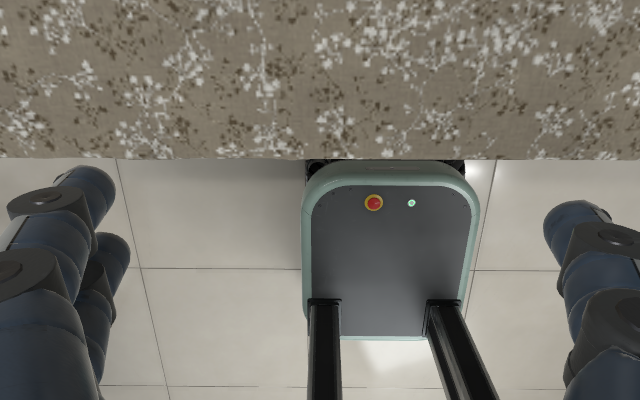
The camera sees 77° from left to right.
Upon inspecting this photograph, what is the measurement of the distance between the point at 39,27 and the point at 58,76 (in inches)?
1.95

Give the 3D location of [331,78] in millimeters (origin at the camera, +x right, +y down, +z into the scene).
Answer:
(13, -132, 440)

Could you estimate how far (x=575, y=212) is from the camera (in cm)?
11.7

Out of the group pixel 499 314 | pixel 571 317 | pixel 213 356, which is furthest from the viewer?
pixel 213 356

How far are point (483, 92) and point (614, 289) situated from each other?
40.6cm

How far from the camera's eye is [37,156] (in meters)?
0.479

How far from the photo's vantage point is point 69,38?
1.392 ft

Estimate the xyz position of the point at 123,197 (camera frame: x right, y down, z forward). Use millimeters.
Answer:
(-652, -8, 1340)

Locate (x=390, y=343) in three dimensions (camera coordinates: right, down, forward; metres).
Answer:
(0.280, 0.570, 1.603)

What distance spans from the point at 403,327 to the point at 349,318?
169 mm

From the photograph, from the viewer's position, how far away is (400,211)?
1061 mm

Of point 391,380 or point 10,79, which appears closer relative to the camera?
point 10,79

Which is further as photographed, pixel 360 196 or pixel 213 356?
pixel 213 356

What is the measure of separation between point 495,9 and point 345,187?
0.654 metres

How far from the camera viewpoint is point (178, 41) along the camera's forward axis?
1.392 feet

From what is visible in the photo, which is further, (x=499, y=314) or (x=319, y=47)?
(x=499, y=314)

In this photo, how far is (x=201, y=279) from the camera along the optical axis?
1.479 metres

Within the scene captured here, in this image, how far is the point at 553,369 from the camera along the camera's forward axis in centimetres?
165.5

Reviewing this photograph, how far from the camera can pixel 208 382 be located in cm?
170.6

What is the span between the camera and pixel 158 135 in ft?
1.532

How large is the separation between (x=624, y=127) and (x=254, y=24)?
427 millimetres

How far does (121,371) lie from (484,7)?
1.855 m

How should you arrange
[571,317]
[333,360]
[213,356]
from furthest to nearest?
[213,356]
[333,360]
[571,317]
